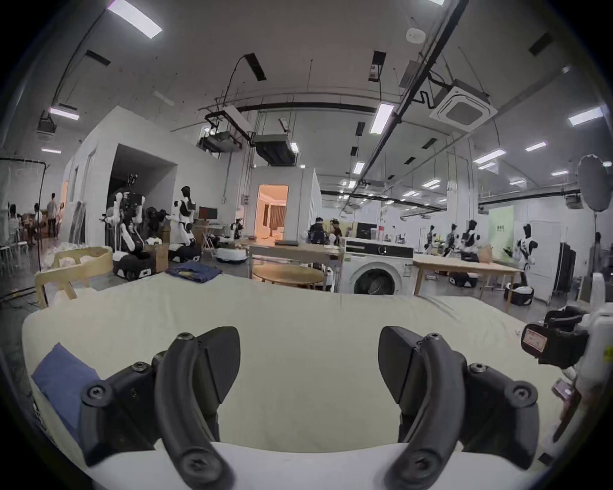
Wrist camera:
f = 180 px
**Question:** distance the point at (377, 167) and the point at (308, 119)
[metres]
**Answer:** About 4.2 m

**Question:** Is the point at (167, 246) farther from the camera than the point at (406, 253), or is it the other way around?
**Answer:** The point at (167, 246)

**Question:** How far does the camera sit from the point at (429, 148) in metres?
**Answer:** About 6.3 m

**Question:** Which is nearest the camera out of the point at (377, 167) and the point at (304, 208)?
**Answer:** The point at (304, 208)

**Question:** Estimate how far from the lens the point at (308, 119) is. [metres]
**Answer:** About 5.9 m

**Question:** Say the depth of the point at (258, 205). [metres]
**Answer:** About 6.4 m

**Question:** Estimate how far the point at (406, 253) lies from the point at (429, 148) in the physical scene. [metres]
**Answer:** About 8.2 m

